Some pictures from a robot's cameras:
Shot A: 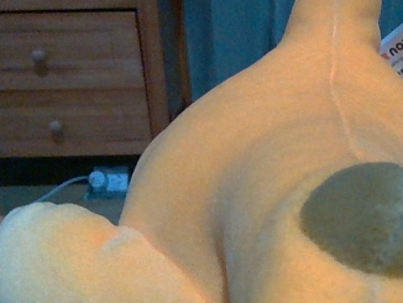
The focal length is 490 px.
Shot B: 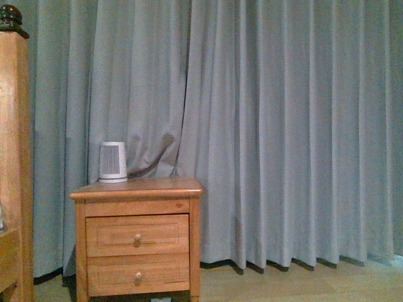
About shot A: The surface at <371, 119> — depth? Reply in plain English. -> The depth at the surface at <371, 119> is 4.9 inches.
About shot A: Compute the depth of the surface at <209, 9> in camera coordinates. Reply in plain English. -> The camera's distance to the surface at <209, 9> comes out to 51.4 inches.
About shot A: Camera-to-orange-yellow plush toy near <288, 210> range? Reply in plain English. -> The camera is separated from the orange-yellow plush toy near <288, 210> by 2.9 inches.
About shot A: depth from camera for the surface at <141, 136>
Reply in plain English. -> Seen from the camera, the surface at <141, 136> lies at a depth of 42.8 inches.
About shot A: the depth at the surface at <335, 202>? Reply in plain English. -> The surface at <335, 202> appears at a camera distance of 2.7 inches.
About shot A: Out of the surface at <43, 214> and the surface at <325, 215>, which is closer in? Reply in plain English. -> Of the surface at <43, 214> and the surface at <325, 215>, the shallower in depth is the surface at <325, 215>.
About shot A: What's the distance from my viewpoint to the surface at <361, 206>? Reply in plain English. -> By my estimate, the surface at <361, 206> is 2.6 inches from the camera.
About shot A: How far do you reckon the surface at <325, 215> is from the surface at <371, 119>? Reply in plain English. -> The vector from the surface at <325, 215> to the surface at <371, 119> has a length of 2.6 inches.
